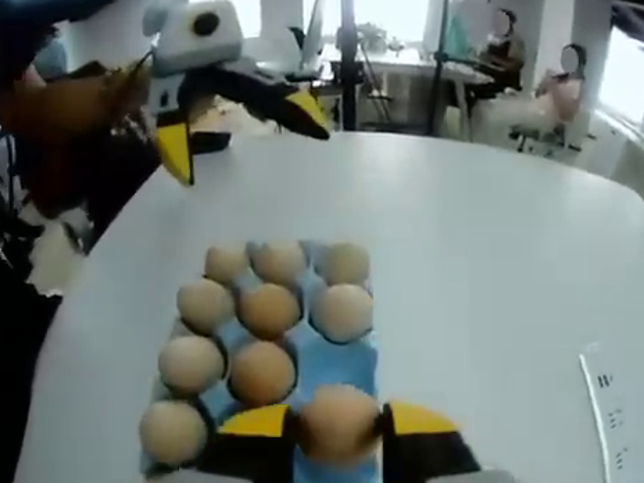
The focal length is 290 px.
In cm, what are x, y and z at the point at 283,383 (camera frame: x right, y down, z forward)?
(-2.2, 7.9, 14.8)

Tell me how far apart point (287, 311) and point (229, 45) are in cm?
22.3

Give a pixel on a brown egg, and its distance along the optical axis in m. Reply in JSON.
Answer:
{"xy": [336, 422], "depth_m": 0.094}

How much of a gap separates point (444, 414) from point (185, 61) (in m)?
0.334

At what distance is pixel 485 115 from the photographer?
65.48 inches

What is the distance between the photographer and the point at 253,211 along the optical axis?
0.345 metres

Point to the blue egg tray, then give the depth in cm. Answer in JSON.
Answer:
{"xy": [350, 367], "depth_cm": 17.1}

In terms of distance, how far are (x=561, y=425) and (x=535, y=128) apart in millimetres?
2069

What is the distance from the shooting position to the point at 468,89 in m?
1.737

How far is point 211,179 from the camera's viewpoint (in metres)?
0.418

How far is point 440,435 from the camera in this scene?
0.069m

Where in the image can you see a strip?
[601, 433]

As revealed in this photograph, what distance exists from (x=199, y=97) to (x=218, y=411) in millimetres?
240

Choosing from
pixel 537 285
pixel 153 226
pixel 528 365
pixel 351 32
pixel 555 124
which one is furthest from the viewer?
pixel 555 124

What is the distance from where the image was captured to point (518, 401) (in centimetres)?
16.1

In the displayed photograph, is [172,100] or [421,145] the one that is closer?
[172,100]

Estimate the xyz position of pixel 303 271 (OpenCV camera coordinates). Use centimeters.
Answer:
(-1.4, 2.3, 22.2)

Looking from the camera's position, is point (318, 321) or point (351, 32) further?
point (351, 32)

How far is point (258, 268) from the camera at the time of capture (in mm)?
220

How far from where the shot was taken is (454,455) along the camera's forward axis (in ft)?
0.187
